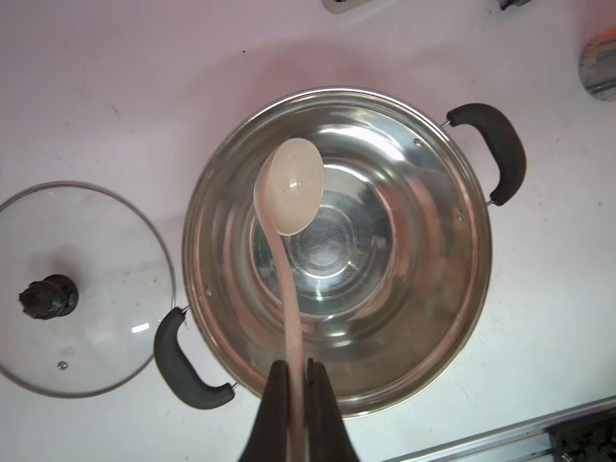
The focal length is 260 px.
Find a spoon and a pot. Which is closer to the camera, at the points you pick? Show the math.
Spoon: pixel (300, 193), depth ~ 27.4 cm
Pot: pixel (391, 255), depth ~ 34.0 cm
Depths: 27.4 < 34.0
Closer: spoon
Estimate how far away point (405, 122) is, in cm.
22.3
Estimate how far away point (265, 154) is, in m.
0.25
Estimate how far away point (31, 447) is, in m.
0.34
